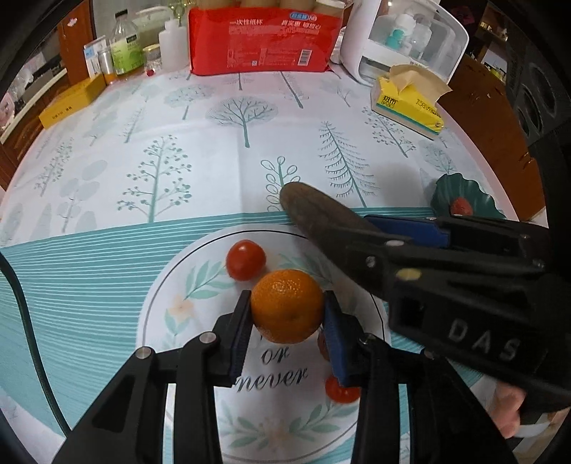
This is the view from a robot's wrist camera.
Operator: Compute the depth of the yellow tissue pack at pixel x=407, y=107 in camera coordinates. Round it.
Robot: 28 centimeters.
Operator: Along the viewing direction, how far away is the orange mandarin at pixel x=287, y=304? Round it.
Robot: 10 centimeters.
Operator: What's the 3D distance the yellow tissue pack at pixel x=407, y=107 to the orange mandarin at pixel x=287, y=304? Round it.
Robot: 38 centimeters.
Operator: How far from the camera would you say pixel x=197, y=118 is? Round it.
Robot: 24 centimeters.
